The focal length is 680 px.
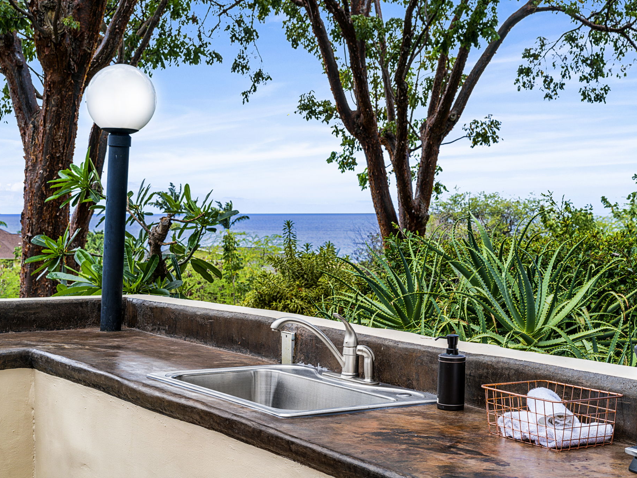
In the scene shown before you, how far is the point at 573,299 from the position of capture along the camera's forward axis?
3.22 metres

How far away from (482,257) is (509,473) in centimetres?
213

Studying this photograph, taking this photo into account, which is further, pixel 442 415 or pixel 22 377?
pixel 22 377

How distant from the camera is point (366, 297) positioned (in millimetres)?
3872

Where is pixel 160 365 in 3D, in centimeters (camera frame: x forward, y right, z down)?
(282, -66, 53)

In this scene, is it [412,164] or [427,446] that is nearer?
[427,446]

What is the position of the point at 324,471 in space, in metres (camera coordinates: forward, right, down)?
(1.67, 0.01, 0.57)

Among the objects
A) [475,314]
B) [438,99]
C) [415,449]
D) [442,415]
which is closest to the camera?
[415,449]

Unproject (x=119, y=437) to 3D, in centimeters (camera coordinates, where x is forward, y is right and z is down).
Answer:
(257, -75, 75)

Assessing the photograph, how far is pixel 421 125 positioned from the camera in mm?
10580

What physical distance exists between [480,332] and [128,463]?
1.70 metres

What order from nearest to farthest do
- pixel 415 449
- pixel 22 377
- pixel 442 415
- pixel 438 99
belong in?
1. pixel 415 449
2. pixel 442 415
3. pixel 22 377
4. pixel 438 99

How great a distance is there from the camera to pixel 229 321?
335 cm

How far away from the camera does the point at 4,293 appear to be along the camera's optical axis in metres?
10.3

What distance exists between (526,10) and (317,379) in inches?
336

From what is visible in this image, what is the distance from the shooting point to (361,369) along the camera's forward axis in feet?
8.68

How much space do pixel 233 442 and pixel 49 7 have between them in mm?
5875

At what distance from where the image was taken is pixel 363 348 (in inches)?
102

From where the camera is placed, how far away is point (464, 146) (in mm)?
51426

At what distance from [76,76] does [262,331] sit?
15.8 feet

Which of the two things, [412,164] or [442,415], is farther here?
[412,164]

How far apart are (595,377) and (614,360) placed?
4.62 feet

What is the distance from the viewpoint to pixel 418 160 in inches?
448
